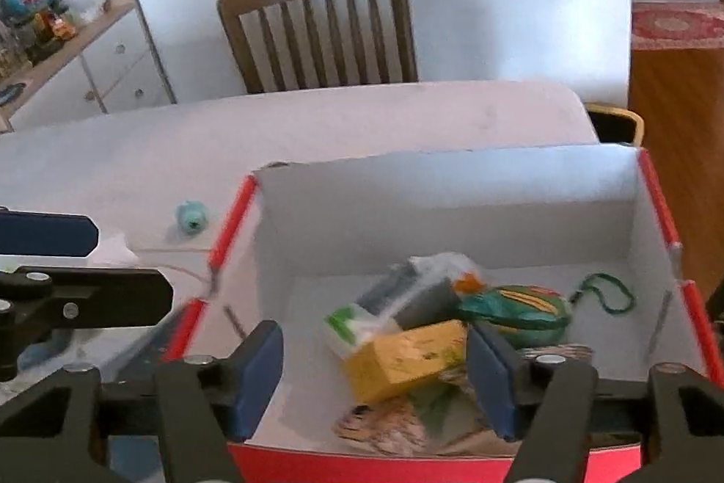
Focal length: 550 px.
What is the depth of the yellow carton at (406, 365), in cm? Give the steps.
Actual span ~ 3.6 cm
Edges: (399, 331), (412, 390)
Apparent span = sqrt((412 - 399)**2 + (390 - 331)**2) = 60 px
Depth = focal length * actual span / apparent span = 550 * 3.6 / 60 = 33.0 cm
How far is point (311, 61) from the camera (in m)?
1.326
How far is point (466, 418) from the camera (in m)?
0.318
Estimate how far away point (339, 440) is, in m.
0.327
